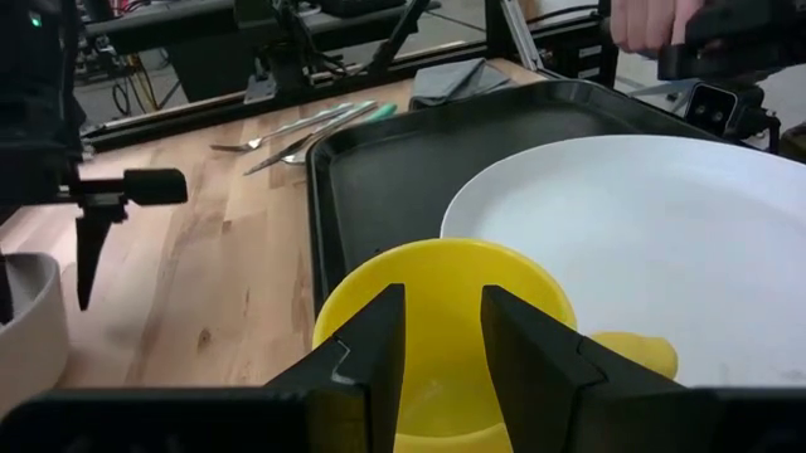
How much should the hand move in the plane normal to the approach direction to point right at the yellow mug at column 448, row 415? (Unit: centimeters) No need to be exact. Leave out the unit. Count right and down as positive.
1, 10
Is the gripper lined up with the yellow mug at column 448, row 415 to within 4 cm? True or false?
false
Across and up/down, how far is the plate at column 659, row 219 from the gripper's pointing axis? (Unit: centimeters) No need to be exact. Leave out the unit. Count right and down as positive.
17, 4
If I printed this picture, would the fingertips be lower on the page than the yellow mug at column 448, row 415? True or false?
false
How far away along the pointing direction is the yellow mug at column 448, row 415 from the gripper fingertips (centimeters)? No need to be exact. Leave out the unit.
6
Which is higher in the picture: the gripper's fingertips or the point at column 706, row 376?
the gripper's fingertips
